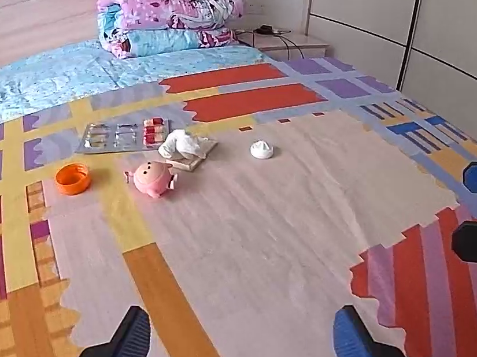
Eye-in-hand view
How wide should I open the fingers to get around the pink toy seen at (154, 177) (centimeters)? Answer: Something like 3.1 centimeters.
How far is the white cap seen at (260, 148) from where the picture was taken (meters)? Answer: Roughly 0.329 meters from the viewpoint.
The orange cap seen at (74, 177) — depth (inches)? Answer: Around 11.3 inches.
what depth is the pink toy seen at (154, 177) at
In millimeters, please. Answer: I'd say 267 millimeters.
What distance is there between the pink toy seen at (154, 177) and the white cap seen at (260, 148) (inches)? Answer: Best guess: 4.4 inches.
